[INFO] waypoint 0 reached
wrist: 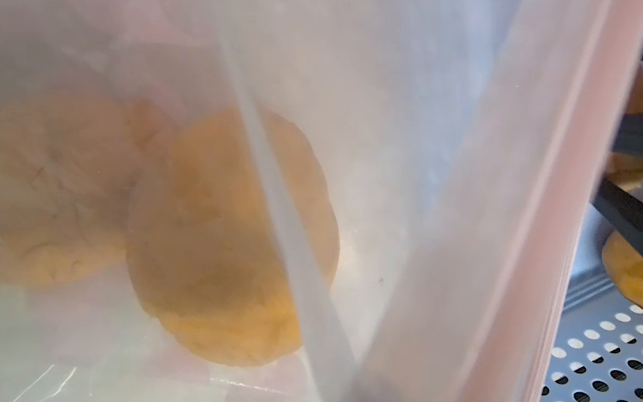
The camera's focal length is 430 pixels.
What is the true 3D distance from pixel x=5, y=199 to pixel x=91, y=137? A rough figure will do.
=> Around 3cm.
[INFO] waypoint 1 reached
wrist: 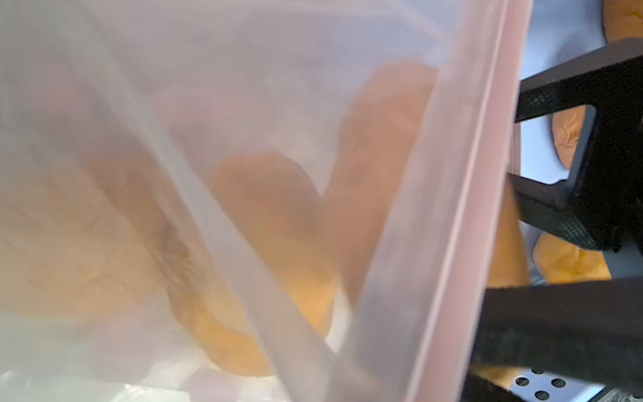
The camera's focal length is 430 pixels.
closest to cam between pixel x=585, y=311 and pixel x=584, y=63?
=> Pixel x=585, y=311.
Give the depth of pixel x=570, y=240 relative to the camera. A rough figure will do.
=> Around 15cm.
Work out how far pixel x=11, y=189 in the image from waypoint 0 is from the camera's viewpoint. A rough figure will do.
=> Around 17cm.
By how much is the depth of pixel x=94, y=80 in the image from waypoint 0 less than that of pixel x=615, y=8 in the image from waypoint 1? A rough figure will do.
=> 15cm.
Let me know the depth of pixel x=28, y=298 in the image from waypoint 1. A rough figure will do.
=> Around 21cm.
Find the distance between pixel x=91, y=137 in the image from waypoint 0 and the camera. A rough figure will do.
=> Around 17cm.
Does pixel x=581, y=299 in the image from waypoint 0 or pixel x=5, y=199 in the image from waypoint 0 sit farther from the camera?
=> Pixel x=581, y=299 in the image from waypoint 0.
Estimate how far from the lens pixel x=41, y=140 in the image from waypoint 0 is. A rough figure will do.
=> Around 17cm.
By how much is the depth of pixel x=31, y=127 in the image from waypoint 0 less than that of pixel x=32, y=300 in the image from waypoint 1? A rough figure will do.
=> 4cm.
